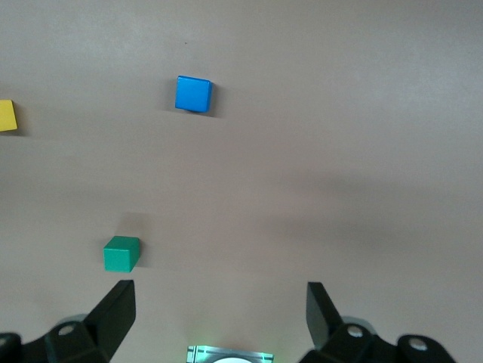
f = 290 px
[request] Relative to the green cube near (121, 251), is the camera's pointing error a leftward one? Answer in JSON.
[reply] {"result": "no"}
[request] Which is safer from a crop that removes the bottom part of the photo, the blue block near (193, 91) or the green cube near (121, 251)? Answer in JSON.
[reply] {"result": "the blue block"}
